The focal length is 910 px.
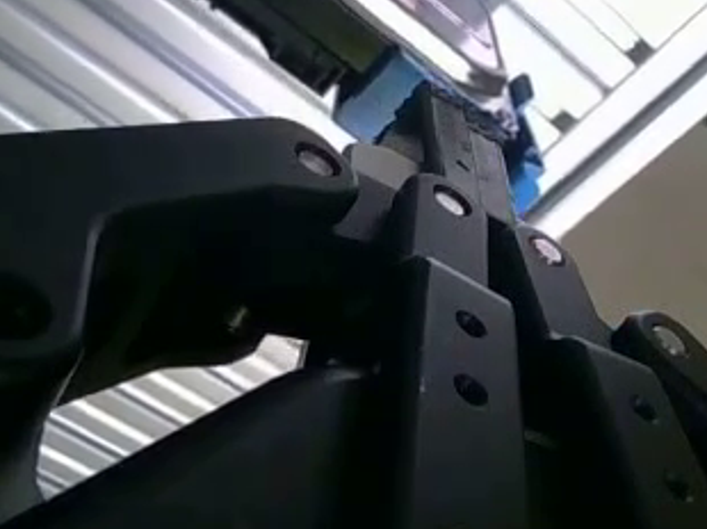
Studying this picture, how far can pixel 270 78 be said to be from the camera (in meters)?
0.34

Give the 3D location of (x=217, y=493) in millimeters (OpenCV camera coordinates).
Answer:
(-11, 18, 74)

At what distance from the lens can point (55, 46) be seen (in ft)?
1.11

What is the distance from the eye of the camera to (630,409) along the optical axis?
0.09 metres

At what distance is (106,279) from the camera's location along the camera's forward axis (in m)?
0.09

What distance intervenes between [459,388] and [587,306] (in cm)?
3.8

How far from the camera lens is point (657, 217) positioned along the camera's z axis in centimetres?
105.5

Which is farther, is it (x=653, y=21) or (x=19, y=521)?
(x=653, y=21)

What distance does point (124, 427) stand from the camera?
0.47 meters

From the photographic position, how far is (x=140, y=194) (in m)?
0.09

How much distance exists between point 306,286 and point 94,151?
0.03m

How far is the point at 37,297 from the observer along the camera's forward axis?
0.08m

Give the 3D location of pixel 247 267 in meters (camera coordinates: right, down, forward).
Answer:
(-0.012, 0.000, 0.109)

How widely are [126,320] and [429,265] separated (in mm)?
33

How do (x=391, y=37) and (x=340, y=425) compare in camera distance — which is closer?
(x=340, y=425)

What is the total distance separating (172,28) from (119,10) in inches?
0.78

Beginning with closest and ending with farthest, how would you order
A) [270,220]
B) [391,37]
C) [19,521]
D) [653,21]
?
1. [19,521]
2. [270,220]
3. [391,37]
4. [653,21]

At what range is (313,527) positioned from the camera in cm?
7.6

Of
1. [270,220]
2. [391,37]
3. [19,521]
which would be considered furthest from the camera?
[391,37]

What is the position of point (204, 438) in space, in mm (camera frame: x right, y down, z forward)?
(-13, 15, 80)

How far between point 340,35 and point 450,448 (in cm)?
10.8

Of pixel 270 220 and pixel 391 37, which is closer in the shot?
pixel 270 220
